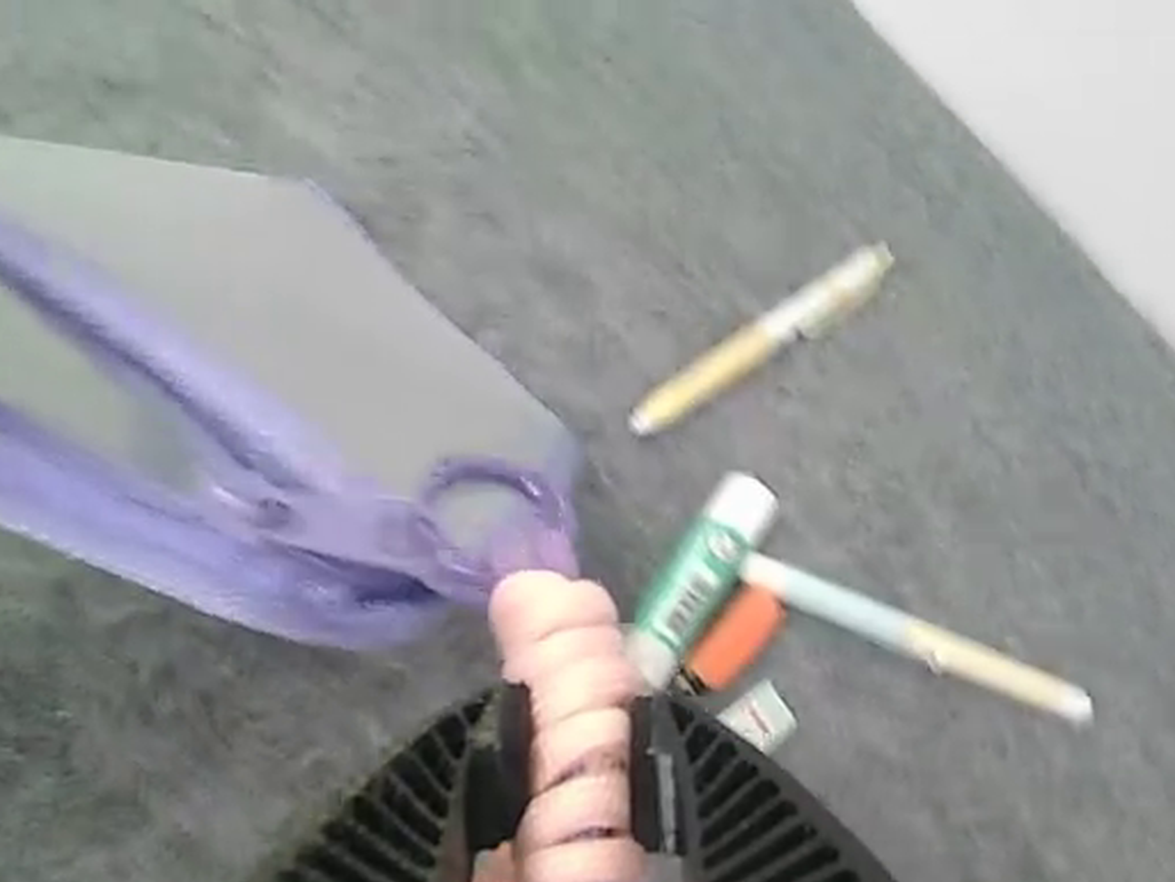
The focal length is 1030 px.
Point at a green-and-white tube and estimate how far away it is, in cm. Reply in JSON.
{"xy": [695, 587], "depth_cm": 32.5}
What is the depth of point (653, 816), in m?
0.12
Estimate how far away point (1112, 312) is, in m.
0.46
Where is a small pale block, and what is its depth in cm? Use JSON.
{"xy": [759, 718], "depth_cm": 32.2}
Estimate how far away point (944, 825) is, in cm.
34.5
